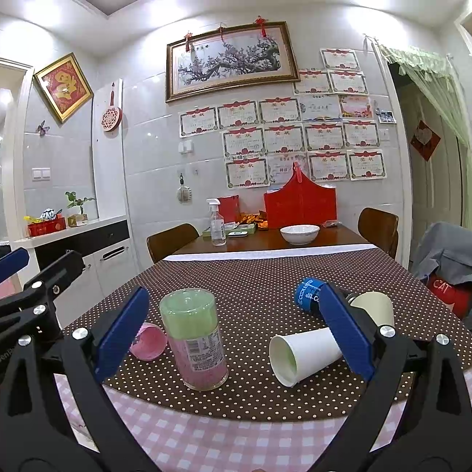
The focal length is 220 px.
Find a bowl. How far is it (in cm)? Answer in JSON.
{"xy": [298, 235], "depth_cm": 87.3}
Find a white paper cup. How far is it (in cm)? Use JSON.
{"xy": [296, 356], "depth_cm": 21.9}
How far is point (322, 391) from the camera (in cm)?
21.1
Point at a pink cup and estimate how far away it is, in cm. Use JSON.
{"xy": [149, 345], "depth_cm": 33.0}
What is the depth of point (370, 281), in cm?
47.7
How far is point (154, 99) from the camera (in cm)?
149.3
